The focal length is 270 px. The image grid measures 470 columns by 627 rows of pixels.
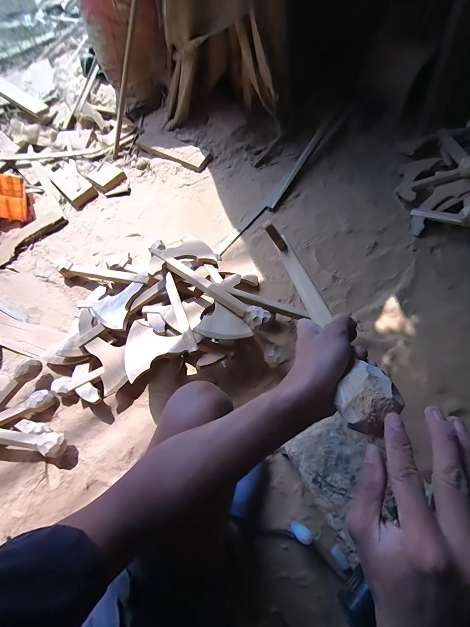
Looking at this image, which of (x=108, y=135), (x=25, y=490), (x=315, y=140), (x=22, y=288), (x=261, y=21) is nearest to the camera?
(x=25, y=490)

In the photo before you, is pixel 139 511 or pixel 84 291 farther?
pixel 84 291

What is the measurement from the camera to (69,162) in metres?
1.124

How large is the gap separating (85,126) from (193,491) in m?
1.532

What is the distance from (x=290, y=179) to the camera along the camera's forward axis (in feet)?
3.365

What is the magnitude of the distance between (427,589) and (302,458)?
396 mm

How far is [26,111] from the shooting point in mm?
1200

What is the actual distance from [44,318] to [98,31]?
1082 millimetres

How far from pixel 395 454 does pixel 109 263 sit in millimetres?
845

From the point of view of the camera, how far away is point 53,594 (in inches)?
8.34

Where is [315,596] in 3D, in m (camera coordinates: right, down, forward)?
(0.169, 0.598, 0.578)

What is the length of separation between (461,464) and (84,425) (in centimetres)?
81.3

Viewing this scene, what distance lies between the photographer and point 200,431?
30.3 centimetres

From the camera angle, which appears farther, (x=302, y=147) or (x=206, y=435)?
(x=302, y=147)

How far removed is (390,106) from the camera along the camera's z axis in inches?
40.85

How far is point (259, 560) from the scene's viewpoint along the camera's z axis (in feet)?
1.996

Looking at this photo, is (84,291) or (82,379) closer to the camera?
(82,379)

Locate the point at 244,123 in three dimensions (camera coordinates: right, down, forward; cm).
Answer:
(3.7, -75.1, 108.3)

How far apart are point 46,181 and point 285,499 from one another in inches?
54.66

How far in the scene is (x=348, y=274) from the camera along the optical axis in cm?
89.5

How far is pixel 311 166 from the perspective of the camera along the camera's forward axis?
1.043 m

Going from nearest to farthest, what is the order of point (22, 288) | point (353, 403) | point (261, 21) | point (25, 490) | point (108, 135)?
point (353, 403) < point (25, 490) < point (261, 21) < point (22, 288) < point (108, 135)

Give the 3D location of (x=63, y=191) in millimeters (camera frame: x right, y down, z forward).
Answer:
(-656, -465, 1048)
